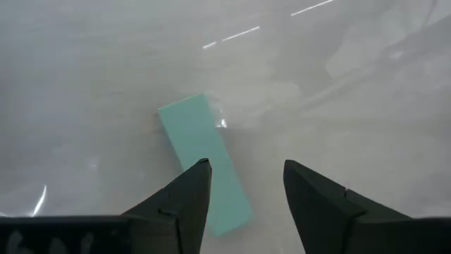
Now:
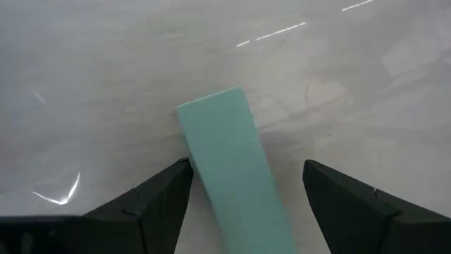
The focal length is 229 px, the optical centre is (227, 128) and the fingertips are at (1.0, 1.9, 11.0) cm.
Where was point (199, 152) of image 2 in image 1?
[178, 143]
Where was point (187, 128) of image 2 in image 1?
[168, 126]
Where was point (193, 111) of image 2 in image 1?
[172, 113]
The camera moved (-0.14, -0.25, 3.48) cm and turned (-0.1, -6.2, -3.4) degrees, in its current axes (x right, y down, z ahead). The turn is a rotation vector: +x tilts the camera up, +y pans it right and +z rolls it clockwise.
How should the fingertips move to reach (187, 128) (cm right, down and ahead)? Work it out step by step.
Match in image 1: (168, 126)
Lens distortion: small
Corrected for the turn = (168, 126) rotated by (0.1, 6.2, 3.4) degrees = (194, 123)
Parallax in x = 194 - 187 = 7 px, too small to triangulate
Depth by eye ~ 9.4 cm
Right of the camera = (x - centre x) * depth / focal length = (187 - 227) * 9.4 / 229 = -1.6 cm
Down from the camera = (y - centre y) * depth / focal length = (128 - 128) * 9.4 / 229 = 0.0 cm
Offset = (right, down, depth) - fingertips = (-1.6, 0.0, 9.4) - (1.0, 1.9, 11.0) = (-2.6, -1.9, -1.6) cm
Is that point where the fingertips would close? no
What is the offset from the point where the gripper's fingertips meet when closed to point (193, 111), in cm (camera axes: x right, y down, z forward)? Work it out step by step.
Match in image 1: (172, 113)
Lens distortion: small
Corrected for the turn = (172, 113) rotated by (0.1, 6.2, 3.4) degrees = (199, 110)
Parallax in x = 199 - 193 = 6 px, too small to triangulate
Depth by eye ~ 9.4 cm
Right of the camera = (x - centre x) * depth / focal length = (193 - 227) * 9.4 / 229 = -1.4 cm
Down from the camera = (y - centre y) * depth / focal length = (111 - 128) * 9.4 / 229 = -0.7 cm
Offset = (right, down, depth) - fingertips = (-1.4, -0.7, 9.4) - (1.0, 1.9, 11.0) = (-2.4, -2.6, -1.6) cm
Is that point where the fingertips would close? no
